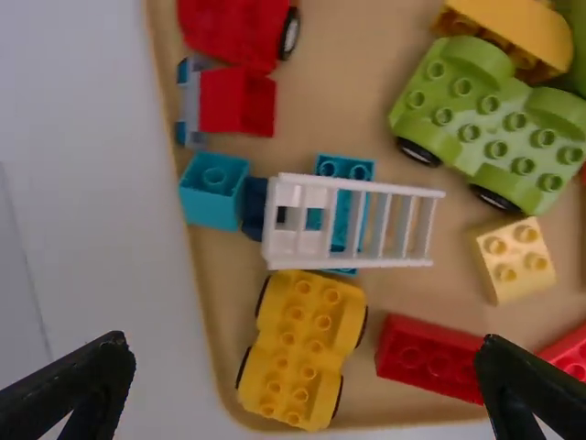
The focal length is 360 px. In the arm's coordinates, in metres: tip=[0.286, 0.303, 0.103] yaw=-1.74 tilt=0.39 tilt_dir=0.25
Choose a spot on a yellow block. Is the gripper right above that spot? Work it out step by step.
Yellow block: at (511, 254)
Where the gripper would land: (331, 275)
Error right in the image ≈ 0.095 m
Error up in the image ≈ 0.007 m
Image right, in the arm's axes = (cos(yaw), sin(yaw)) = (cos(-1.74), sin(-1.74)) = (-0.168, -0.986)
Image up, in the arm's axes = (-sin(yaw), cos(yaw)) = (0.986, -0.168)
Move = error right * image right + error up * image up = 0.095 * (-0.168, -0.986) + 0.007 * (0.986, -0.168) = (-0.009, -0.095) m
Goal = tip + move = (0.286, 0.303) + (-0.009, -0.095) = (0.277, 0.208) m
Distance to move = sqrt((-0.009)^2 + (-0.095)^2) = 0.095 m
Lined up (within 0.02 m)? 0.095 >= 0.02, so no
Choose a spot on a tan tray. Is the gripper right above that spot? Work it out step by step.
Tan tray: at (359, 52)
Where the gripper would land: (331, 275)
Error right in the image ≈ 0.013 m
Error up in the image ≈ 0.120 m
Image right, in the arm's axes = (cos(yaw), sin(yaw)) = (cos(-1.74), sin(-1.74)) = (-0.168, -0.986)
Image up, in the arm's axes = (-sin(yaw), cos(yaw)) = (0.986, -0.168)
Move = error right * image right + error up * image up = 0.013 * (-0.168, -0.986) + 0.120 * (0.986, -0.168) = (0.116, -0.033) m
Goal = tip + move = (0.286, 0.303) + (0.116, -0.033) = (0.402, 0.270) m
Distance to move = sqrt(0.116^2 + (-0.033)^2) = 0.121 m
Lined up (within 0.02 m)? 0.121 >= 0.02, so no
